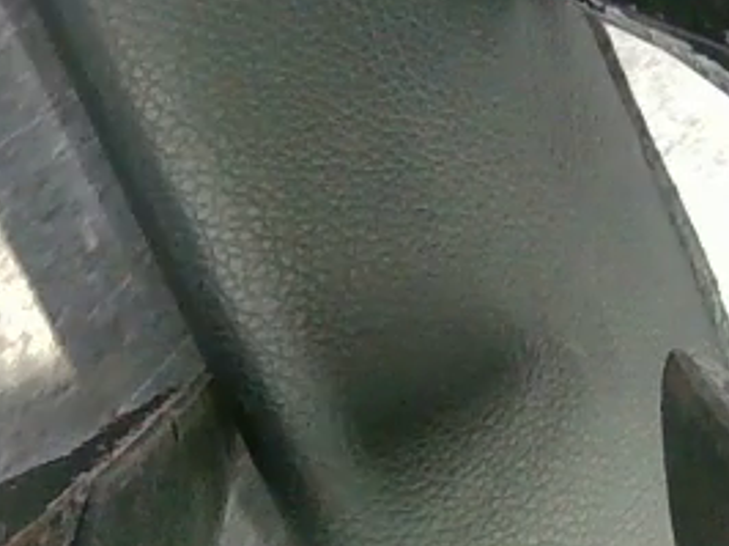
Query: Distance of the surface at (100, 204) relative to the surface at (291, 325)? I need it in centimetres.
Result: About 3.1 cm, straight-line.
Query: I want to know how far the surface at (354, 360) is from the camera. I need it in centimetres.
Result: It's roughly 14.3 cm from the lens.
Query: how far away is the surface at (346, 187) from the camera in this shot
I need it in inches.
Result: I'd say 5.6 in.
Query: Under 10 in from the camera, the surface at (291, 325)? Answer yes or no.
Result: yes
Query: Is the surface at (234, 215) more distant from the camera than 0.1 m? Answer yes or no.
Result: yes
